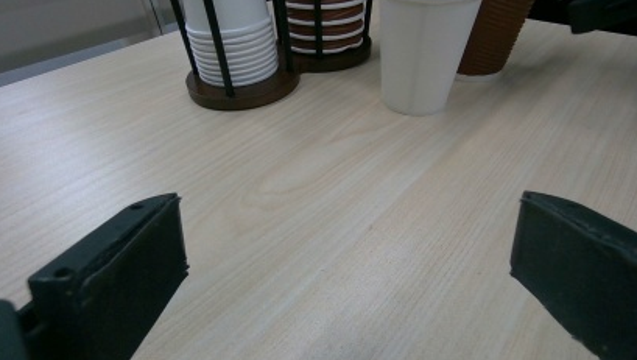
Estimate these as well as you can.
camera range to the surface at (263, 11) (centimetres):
28
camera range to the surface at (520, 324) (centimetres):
14
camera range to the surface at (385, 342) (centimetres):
14
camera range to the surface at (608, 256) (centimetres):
6
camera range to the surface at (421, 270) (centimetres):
17
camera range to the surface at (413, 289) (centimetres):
16
